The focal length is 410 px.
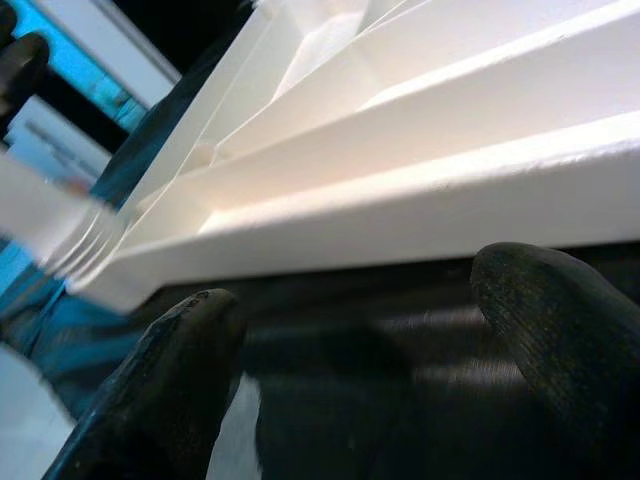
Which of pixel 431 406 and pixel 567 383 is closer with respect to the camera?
pixel 567 383

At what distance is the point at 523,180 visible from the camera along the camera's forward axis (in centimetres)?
9.4

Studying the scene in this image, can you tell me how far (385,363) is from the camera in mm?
129

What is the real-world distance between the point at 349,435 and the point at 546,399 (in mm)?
66

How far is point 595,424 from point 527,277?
0.03 metres

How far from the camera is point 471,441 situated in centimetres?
10.3

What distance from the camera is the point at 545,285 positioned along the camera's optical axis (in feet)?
0.25

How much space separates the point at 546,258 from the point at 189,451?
76 millimetres

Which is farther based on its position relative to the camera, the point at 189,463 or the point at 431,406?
the point at 431,406

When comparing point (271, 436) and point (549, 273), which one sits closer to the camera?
point (549, 273)

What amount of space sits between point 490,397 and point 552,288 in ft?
0.15

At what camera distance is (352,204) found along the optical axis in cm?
12.3

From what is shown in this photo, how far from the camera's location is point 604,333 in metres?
0.06

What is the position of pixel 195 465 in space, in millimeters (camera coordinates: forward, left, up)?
(70, 21, -40)

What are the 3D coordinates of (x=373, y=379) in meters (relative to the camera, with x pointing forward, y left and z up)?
(0.128, -0.017, -0.046)

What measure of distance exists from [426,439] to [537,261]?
6.0 cm

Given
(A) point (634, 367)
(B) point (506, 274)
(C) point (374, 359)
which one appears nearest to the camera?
(A) point (634, 367)

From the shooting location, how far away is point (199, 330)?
7.9 cm

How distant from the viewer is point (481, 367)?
0.11m

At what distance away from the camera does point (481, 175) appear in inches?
3.85

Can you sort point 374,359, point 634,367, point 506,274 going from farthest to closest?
point 374,359 > point 506,274 > point 634,367

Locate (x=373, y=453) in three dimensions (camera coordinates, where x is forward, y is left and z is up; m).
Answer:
(0.115, -0.016, -0.063)
